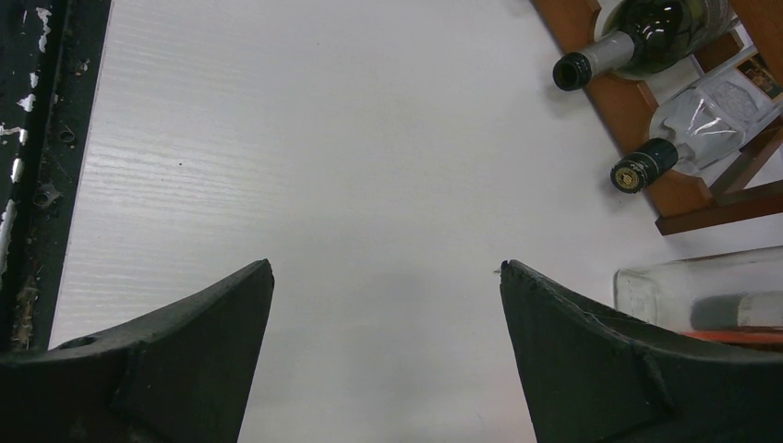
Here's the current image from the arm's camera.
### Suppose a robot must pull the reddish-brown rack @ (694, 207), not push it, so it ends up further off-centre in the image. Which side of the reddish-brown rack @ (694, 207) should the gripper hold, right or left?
right

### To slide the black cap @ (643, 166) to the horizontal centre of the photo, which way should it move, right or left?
left

